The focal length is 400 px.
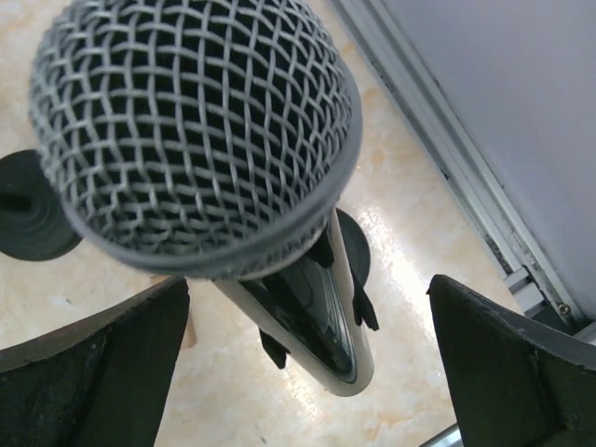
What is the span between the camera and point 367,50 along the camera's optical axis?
40.4 cm

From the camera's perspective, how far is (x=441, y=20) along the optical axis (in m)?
0.357

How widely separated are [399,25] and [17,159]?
403 mm

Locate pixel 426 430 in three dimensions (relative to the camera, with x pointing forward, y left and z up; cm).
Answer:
(38.3, -12.5, -20.2)

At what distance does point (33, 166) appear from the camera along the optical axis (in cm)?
39.5

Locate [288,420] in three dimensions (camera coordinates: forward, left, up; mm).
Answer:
(392, 9, -192)

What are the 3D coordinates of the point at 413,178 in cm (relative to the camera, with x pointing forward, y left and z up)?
(39.3, -11.5, 4.5)

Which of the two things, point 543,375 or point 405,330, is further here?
point 405,330

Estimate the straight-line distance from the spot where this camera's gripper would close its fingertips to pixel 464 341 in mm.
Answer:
58

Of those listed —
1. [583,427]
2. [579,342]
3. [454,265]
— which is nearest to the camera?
[583,427]

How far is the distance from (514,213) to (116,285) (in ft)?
1.346

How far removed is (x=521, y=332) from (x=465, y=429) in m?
0.043

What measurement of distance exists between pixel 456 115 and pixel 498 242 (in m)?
0.137

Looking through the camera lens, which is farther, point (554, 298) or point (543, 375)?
point (554, 298)

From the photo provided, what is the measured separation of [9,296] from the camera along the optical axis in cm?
41.2

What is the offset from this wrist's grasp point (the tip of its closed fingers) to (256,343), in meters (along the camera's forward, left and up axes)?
(0.247, 0.044, -0.096)

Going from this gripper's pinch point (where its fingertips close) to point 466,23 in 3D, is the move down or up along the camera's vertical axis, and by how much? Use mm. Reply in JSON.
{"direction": "up", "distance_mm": 189}

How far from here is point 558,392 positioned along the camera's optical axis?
2.70 inches

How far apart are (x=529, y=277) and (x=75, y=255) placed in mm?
459

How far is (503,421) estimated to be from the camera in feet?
0.292

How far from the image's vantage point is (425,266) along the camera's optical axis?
389 millimetres

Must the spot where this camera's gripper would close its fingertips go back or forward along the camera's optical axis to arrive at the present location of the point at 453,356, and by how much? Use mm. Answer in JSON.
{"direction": "back", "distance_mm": 27}

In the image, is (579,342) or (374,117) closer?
(579,342)

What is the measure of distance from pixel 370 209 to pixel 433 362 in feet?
0.533

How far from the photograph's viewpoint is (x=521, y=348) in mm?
81

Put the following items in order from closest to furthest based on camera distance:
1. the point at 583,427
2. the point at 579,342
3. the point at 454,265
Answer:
the point at 583,427 < the point at 579,342 < the point at 454,265

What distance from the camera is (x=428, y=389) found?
0.385 metres
